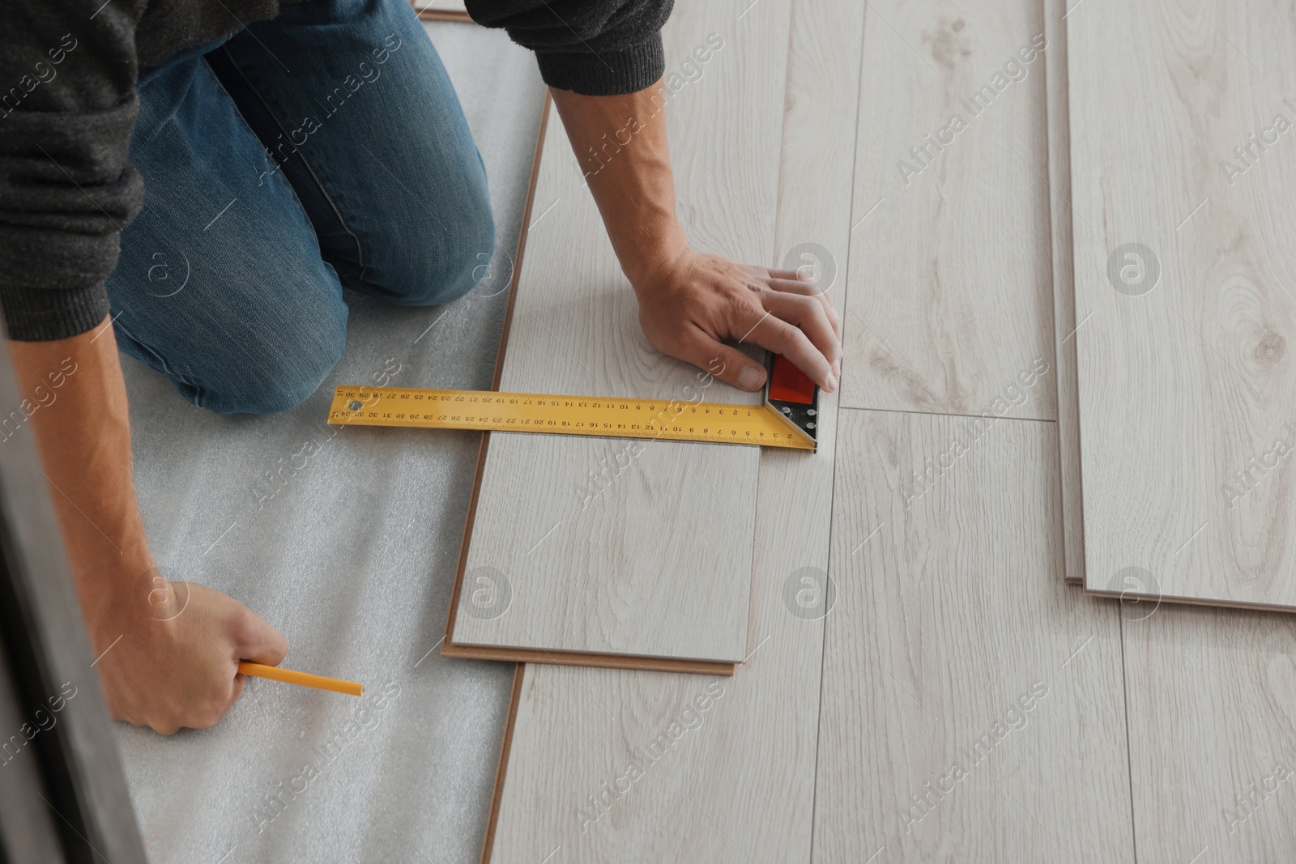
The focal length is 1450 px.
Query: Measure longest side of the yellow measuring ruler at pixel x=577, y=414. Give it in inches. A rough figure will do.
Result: About 12 in, I think.
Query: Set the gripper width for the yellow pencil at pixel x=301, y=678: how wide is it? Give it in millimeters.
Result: About 7 mm, judging by the image.
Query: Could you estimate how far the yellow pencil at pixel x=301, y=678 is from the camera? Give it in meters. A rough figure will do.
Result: It's 0.86 m away.
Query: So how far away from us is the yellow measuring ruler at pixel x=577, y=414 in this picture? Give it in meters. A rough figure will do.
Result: I'd say 0.95 m.
